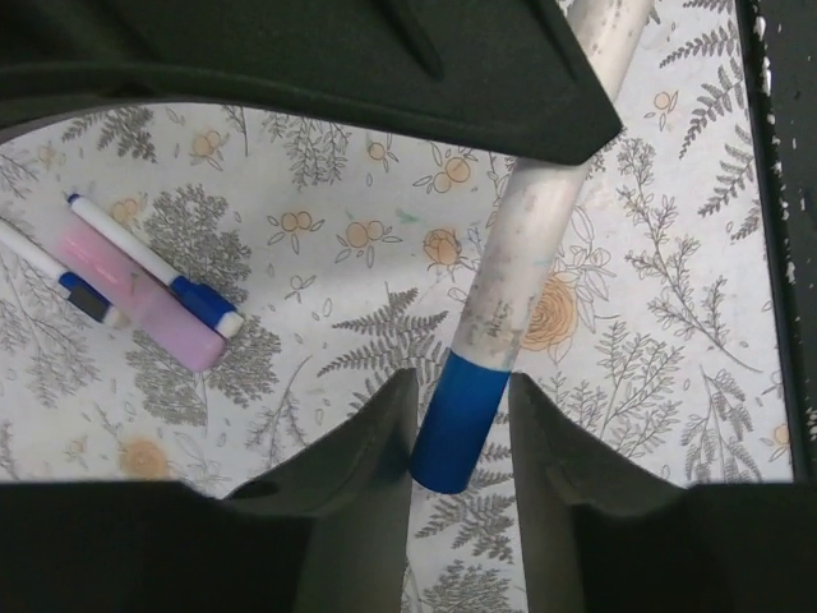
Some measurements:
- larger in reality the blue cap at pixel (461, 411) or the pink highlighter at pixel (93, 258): The pink highlighter.
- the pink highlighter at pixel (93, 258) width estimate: 0.9 inches.
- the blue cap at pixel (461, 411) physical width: 0.5 inches.
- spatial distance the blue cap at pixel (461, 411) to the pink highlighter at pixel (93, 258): 10.2 inches.
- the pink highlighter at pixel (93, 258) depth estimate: 11.1 inches.
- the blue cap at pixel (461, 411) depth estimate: 4.6 inches.
